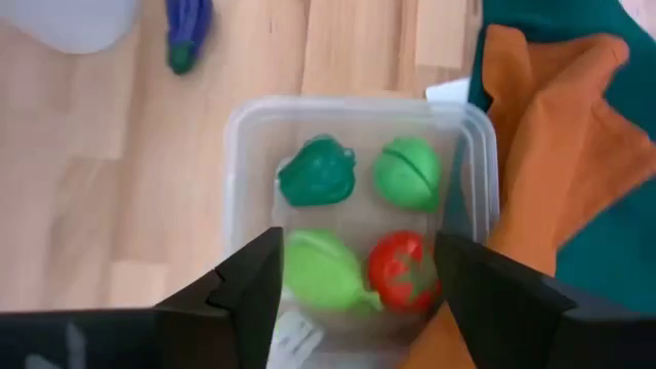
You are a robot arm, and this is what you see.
The tupperware seen at (246, 133) is it farther from camera than the purple produce seen at (189, 30)?
A. No
B. Yes
A
Order the spot at pixel (51, 244) and the spot at pixel (237, 341) by distance to the camera: which is closest?
A. the spot at pixel (237, 341)
B. the spot at pixel (51, 244)
A
Estimate the distance from the camera to the spot at pixel (576, 40).
A. 266 millimetres
B. 133 millimetres
C. 532 millimetres
D. 1065 millimetres
A
Can you tell how far the spot at pixel (612, 199) is from the camera?
A. 270 millimetres
B. 66 millimetres
C. 134 millimetres
A
How much distance lies between the purple produce seen at (189, 30) and the tupperware seen at (246, 133), point to point?
A. 60 millimetres
B. 107 millimetres
B
